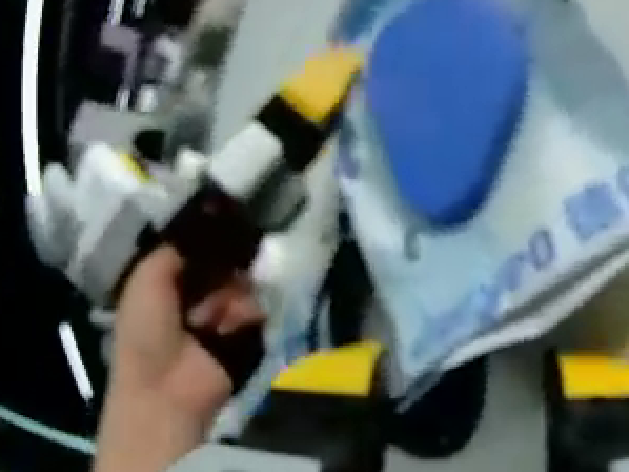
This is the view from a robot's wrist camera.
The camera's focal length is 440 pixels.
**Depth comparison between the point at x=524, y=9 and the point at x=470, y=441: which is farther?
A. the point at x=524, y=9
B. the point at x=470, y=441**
B

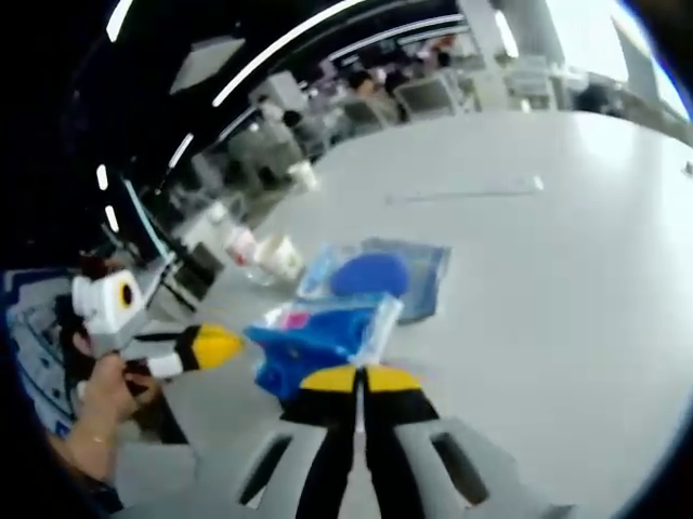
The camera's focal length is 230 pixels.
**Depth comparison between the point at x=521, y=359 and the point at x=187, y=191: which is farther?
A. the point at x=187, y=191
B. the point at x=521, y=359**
A

